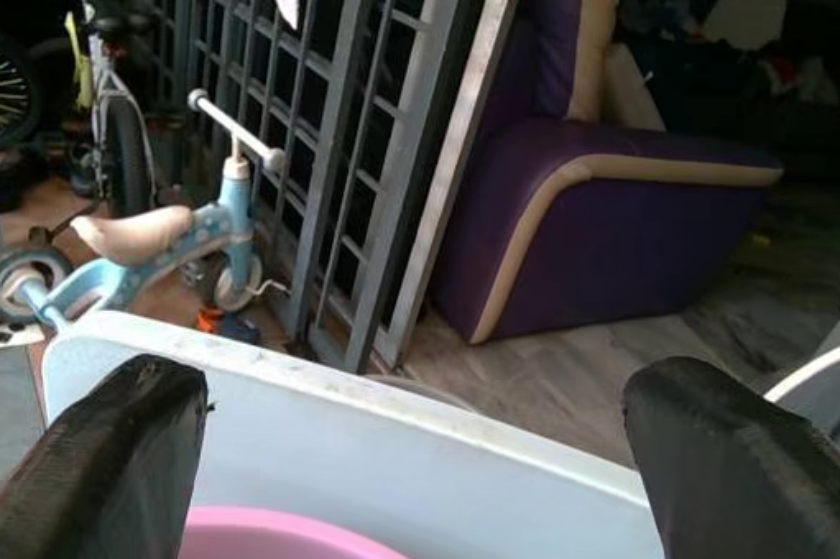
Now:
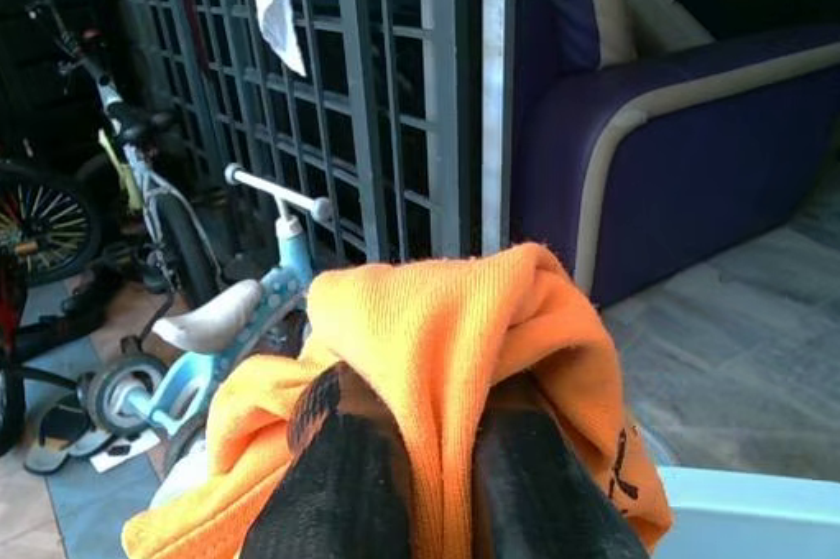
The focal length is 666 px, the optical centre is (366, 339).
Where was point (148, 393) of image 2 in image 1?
[46, 288]
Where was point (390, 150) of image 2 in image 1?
[356, 126]
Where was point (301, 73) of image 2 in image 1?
[292, 25]
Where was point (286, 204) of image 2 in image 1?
[241, 145]
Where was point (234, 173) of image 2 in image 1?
[198, 99]
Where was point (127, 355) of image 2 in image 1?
[34, 244]
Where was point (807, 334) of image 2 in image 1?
hidden
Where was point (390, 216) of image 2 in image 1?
[337, 188]
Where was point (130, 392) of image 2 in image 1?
[27, 281]
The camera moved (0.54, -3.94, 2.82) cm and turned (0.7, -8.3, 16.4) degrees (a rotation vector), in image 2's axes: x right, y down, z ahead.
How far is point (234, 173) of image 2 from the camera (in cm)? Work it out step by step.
Match in image 1: (198, 99)
Lens distortion: small
Without the rotation = (198, 99) rotated by (-0.7, 8.3, -16.4) degrees = (240, 157)
Parallax in y = 157 - 173 = -16 px
Pixels from centre = 157 - 339 = -182 px
Depth = (focal length * move down - pixels from centre * move ahead) / parallax = (666 * (-3.94) - (-182) * 2.82) / (-16) = (-2624.04 - (-513.24)) / (-16) = -2110.8 / (-16) = 131.9 cm
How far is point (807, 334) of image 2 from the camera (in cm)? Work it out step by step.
Match in image 1: hidden, so can't triangulate
Estimated depth ~ 133.3 cm
